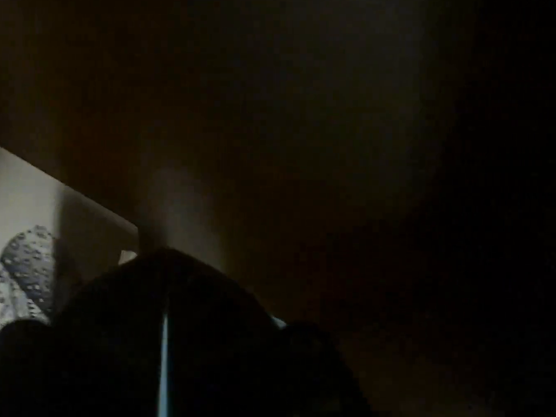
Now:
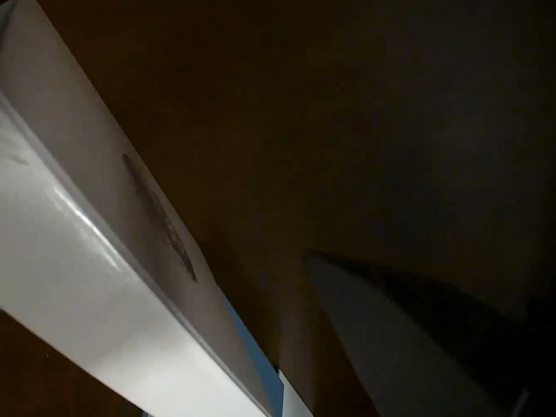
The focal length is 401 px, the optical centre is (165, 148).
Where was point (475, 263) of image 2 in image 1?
[338, 118]
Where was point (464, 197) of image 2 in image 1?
[298, 33]
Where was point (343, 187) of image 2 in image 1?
[122, 53]
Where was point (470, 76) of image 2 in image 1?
out of view
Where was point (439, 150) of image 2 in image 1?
out of view
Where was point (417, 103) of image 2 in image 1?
out of view
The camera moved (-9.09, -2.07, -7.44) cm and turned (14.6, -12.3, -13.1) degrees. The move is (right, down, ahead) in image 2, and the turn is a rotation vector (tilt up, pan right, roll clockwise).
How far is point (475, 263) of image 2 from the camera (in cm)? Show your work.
Same point in image 1: (338, 118)
Lens distortion: too large to triangulate
Estimated depth ≈ 28.2 cm
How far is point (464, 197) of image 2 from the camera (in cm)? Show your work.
Same point in image 1: (298, 33)
Lens distortion: too large to triangulate
Estimated depth ≈ 24.1 cm
